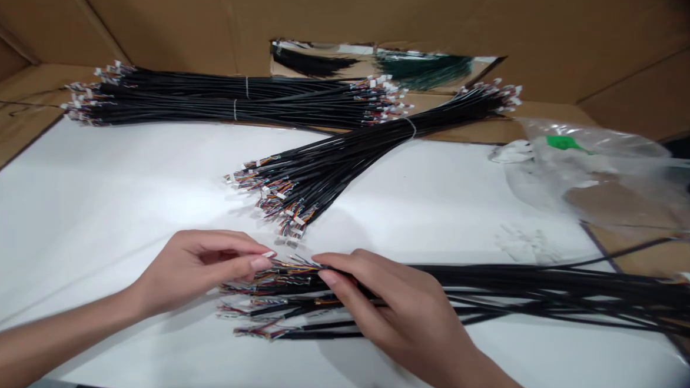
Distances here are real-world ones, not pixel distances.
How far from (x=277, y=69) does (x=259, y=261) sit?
0.525 meters

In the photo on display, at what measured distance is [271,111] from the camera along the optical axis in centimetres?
29.2

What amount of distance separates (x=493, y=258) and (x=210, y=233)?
0.334 meters

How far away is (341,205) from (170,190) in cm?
23.8

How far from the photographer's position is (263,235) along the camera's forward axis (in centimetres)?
21.2

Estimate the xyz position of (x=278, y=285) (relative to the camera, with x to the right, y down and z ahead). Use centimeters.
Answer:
(-6.7, 12.8, 18.2)

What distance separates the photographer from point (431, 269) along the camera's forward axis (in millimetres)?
268

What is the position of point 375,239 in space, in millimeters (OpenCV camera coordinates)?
(34, 76, 264)

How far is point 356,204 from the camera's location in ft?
0.924

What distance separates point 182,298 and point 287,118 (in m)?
0.341

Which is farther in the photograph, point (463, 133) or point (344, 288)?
point (463, 133)

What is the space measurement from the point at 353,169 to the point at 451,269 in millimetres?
194

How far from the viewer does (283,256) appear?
0.685ft

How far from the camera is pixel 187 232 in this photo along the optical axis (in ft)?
0.372

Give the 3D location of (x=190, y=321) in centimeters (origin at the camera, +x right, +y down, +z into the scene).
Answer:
(-14.3, 16.5, 13.8)

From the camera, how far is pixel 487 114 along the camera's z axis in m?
0.459

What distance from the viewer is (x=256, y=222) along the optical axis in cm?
21.6

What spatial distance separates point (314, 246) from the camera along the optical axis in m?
0.230

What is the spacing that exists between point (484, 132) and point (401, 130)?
203mm
